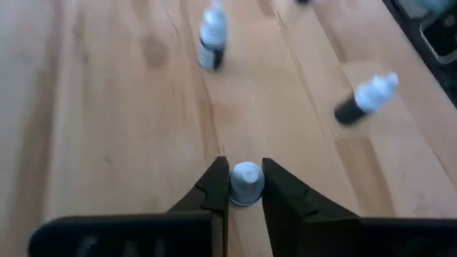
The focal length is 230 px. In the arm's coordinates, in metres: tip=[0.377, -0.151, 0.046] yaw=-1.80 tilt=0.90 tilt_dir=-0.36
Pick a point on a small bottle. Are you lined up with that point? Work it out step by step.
Small bottle: at (245, 183)
Spot straight below the gripper: (236, 193)
Error right in the picture ≈ -0.006 m (measured parallel to the ground, though from here the point appears right of the landing spot)
Error up in the picture ≈ -0.012 m (measured parallel to the ground, though from here the point appears above the landing spot)
Picture right, in the arm's axes = (cos(yaw), sin(yaw)) = (cos(-1.80), sin(-1.80)) = (-0.227, -0.974)
Picture up, in the arm's axes = (-sin(yaw), cos(yaw)) = (0.974, -0.227)
Move = error right · picture right + error up · picture up = -0.006 · (-0.227, -0.974) + (-0.012) · (0.974, -0.227) = (-0.010, 0.009) m
Target = tip + move = (0.377, -0.151) + (-0.010, 0.009) = (0.367, -0.142) m
Distance to move = √((-0.010)² + 0.009²) = 0.013 m
Lined up (within 0.02 m)? 0.013 < 0.02, so yes
